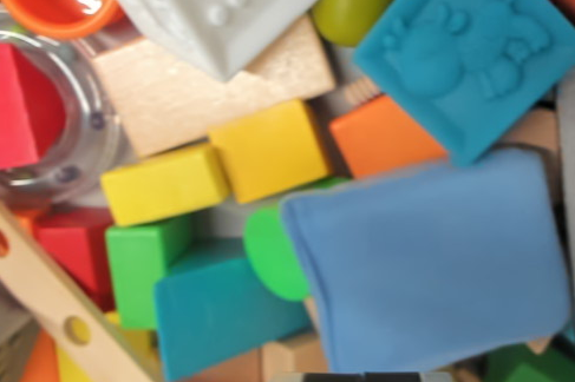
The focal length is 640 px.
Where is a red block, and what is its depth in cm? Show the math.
Location: (31, 107)
Endpoints: (32, 64), (32, 163)
Span in the image = 163 - 64 = 99 px
Actual span ≈ 3.7 cm
Distance from the camera = focal length × actual span / span in the image = 640 × 3.7 / 99 = 23.9 cm
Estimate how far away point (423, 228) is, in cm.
20.4
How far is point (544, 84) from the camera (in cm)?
19.4
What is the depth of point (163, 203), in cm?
24.0
